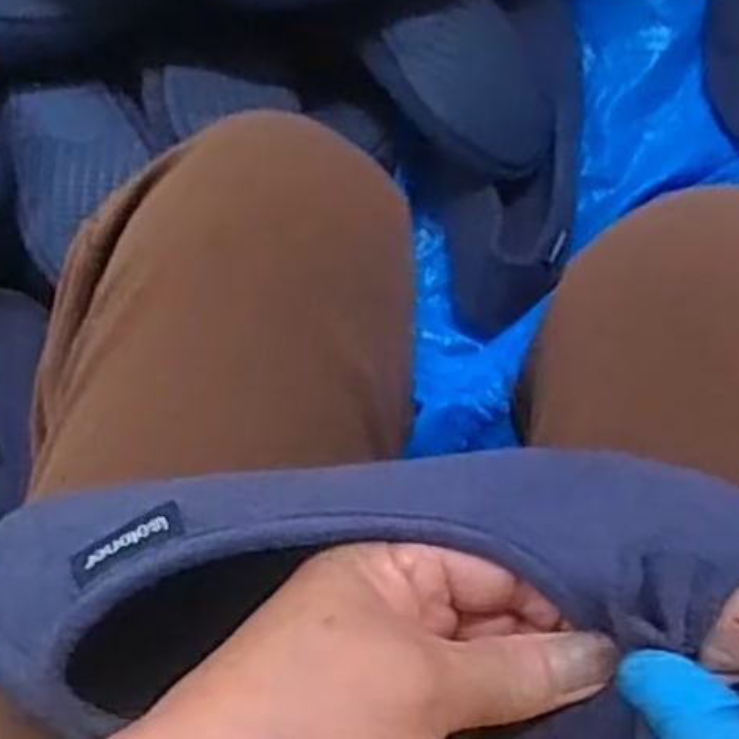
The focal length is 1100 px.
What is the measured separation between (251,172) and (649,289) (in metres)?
0.135

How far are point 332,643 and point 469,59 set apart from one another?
1.947 ft

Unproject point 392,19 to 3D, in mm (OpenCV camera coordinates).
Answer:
(14, -224, 760)

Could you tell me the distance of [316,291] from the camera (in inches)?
14.79

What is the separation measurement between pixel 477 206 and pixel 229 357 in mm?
459

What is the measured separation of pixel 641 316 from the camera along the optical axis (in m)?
0.350

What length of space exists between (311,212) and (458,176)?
1.414 ft

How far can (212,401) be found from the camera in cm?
36.4

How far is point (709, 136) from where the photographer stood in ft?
2.635

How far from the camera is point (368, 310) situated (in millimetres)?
383

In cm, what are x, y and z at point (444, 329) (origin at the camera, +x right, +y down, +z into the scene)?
(5.4, -2.7, 81.1)

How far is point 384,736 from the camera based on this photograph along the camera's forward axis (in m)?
0.244

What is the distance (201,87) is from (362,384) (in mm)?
419

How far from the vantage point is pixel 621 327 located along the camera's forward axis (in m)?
0.356

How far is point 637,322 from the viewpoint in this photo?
35.2 centimetres

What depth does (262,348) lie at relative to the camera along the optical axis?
36.7 cm

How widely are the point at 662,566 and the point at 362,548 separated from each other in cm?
7.5

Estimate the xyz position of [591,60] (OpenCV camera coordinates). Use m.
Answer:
(0.157, -0.215, 0.828)
